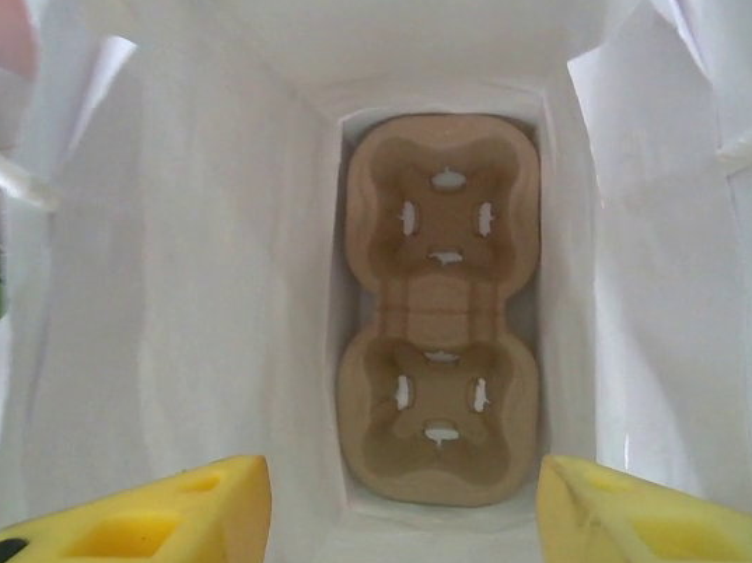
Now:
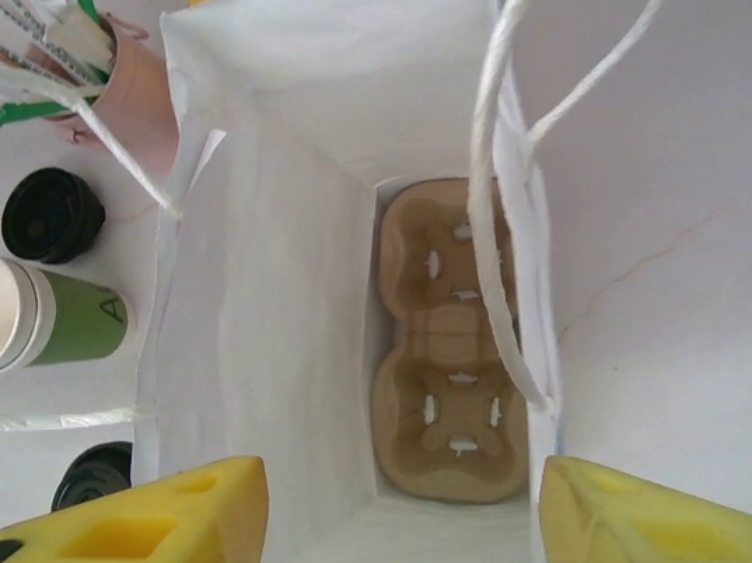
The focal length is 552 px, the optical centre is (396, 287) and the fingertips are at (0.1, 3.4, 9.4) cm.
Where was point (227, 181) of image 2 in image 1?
[138, 120]
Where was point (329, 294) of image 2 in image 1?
[287, 267]
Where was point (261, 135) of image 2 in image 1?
[193, 48]
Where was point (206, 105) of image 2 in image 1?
out of view
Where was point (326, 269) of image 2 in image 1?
[285, 237]
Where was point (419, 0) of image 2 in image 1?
out of view
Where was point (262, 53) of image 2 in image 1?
out of view
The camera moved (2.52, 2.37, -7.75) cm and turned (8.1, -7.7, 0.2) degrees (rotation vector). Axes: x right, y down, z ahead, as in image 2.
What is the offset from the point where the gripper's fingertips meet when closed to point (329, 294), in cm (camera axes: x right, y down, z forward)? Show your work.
Match in image 1: (287, 267)
Lens distortion: small
With the camera's turn undone = (287, 267) rotated by (-8.1, 7.7, -0.2) degrees = (362, 345)
Disparity in y = 345 - 294 = 51 px
Pixels from centre = 345 - 287 = 58 px
Depth = (focal length * move down - pixels from centre * move ahead) / disparity = (552 * 2.37 - 58 * (-7.75)) / 51 = (1308.24 - (-449.5)) / 51 = 1757.74 / 51 = 34.5 cm
Right of the camera = (x - centre x) * depth / focal length = (329 - 396) * 34.5 / 552 = -4.2 cm
Down from the camera = (y - centre y) * depth / focal length = (294 - 287) * 34.5 / 552 = 0.4 cm
Offset = (right, down, depth) - fingertips = (-4.2, 0.4, 34.5) - (0.1, 3.4, 9.4) = (-4.3, -3.0, 25.1) cm
Between the fingers? no
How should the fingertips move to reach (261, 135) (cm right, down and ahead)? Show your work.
Match in image 1: (193, 48)
Lens distortion: small
With the camera's turn undone = (193, 48) rotated by (-8.1, 7.7, -0.2) degrees = (281, 143)
Disparity in x = 281 - 261 = 20 px
Pixels from centre = 281 - 396 = -115 px
Depth = (focal length * move right - pixels from centre * move ahead) / disparity = (552 * 2.52 - (-115) * (-7.75)) / 20 = (1391.04 - 891.25) / 20 = 499.79 / 20 = 25.0 cm
Right of the camera = (x - centre x) * depth / focal length = (261 - 396) * 25.0 / 552 = -6.1 cm
Down from the camera = (y - centre y) * depth / focal length = (135 - 287) * 25.0 / 552 = -6.9 cm
Offset = (right, down, depth) - fingertips = (-6.1, -6.9, 25.0) - (0.1, 3.4, 9.4) = (-6.2, -10.3, 15.6) cm
Between the fingers? no
